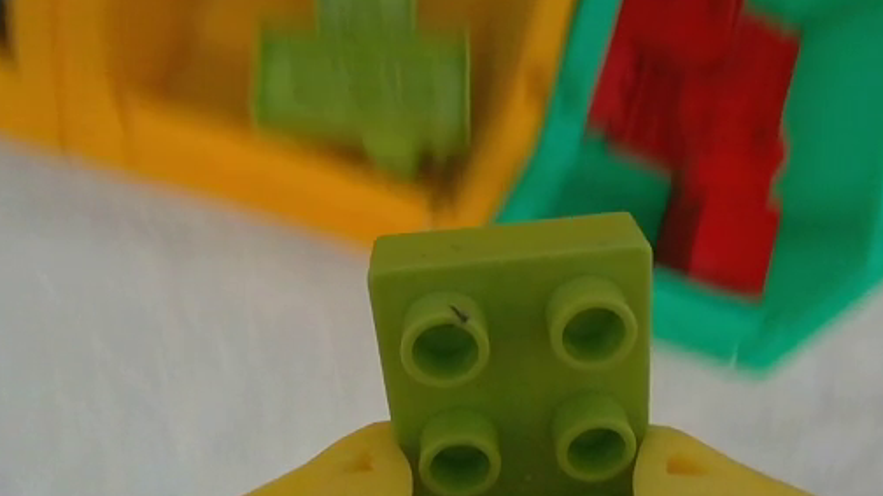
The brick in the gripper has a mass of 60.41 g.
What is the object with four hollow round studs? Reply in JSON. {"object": "toy building brick"}
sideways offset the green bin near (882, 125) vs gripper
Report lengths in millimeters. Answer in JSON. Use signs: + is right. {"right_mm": 119}
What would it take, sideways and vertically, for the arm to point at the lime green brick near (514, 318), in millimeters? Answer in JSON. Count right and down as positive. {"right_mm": -2, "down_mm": -27}
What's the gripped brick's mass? The gripped brick's mass is 60.41 g.
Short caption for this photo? Gripper holding a toy brick near bins
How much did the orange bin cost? I can't tell its price from the photo.
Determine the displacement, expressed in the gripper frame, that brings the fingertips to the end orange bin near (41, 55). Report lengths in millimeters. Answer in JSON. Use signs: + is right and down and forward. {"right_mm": -122, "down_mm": -33, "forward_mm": 105}
